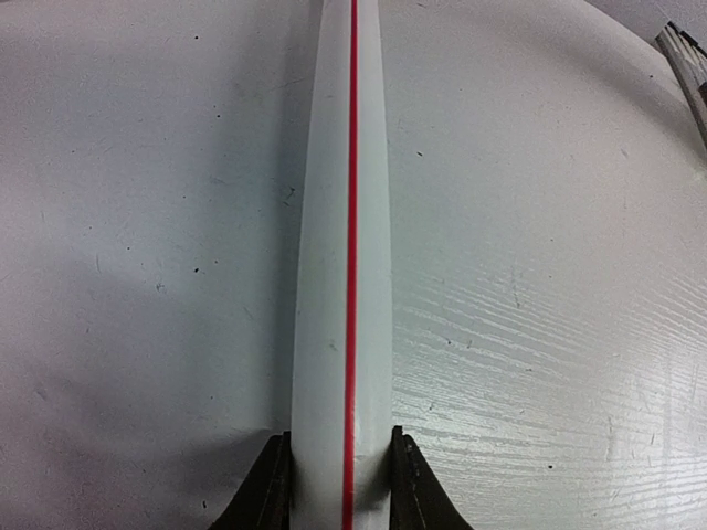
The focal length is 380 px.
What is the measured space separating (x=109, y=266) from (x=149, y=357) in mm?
33

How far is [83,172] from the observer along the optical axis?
117 millimetres

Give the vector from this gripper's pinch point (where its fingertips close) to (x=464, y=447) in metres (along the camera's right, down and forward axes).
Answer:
(0.038, 0.008, 0.011)

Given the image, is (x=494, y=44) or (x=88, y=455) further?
(x=494, y=44)

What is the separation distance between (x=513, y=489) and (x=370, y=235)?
9.7cm

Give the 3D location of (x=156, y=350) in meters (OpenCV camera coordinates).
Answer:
(-0.056, 0.028, 0.101)

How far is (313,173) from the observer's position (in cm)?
11.9

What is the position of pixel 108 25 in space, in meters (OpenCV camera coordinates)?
(-0.126, -0.124, 0.147)

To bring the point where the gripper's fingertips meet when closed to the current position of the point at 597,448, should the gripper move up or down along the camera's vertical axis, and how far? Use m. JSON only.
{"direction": "down", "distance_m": 0.021}

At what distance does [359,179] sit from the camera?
113 millimetres

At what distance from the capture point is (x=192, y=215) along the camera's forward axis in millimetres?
118

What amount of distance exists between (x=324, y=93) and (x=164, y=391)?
114 mm

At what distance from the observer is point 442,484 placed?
0.325ft

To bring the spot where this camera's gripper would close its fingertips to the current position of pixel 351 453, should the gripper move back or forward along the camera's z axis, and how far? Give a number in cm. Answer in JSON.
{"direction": "back", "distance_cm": 1.7}

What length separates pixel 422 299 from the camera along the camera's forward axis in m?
0.12

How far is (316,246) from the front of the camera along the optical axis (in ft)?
0.35

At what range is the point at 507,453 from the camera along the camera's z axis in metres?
0.10

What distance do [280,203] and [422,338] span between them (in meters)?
0.06

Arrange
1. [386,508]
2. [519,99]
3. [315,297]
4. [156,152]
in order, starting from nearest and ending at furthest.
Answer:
1. [386,508]
2. [315,297]
3. [156,152]
4. [519,99]

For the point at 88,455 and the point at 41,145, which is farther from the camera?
the point at 41,145

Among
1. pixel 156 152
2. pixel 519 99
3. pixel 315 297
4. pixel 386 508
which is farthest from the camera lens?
pixel 519 99

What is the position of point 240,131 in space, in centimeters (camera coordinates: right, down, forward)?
(-3.9, -4.7, 13.2)

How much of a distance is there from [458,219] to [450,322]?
3.9cm

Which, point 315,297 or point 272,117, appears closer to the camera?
point 315,297

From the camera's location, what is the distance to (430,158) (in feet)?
0.46

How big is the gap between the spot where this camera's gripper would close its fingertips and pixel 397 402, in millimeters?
22
